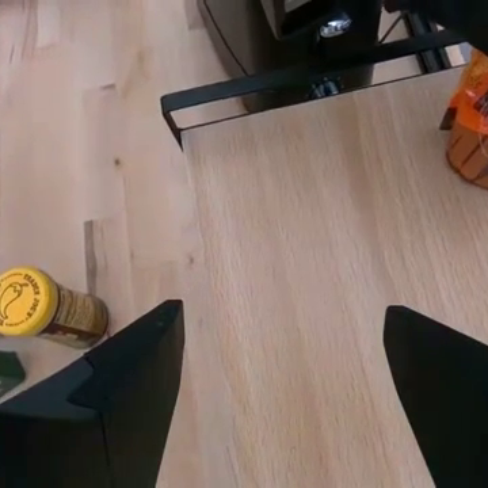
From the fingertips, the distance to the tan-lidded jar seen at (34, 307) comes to 246 mm.
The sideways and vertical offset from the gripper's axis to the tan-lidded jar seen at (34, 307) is 155 mm left and 87 mm down.
